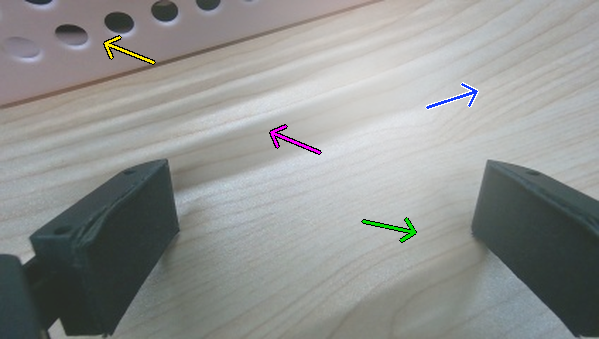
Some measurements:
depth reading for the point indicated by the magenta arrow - 0.109 m
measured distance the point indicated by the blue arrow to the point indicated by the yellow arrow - 0.135 m
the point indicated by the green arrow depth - 0.096 m
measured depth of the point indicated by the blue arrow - 0.117 m
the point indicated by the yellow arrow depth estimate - 0.103 m
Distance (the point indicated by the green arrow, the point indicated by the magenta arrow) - 0.058 m
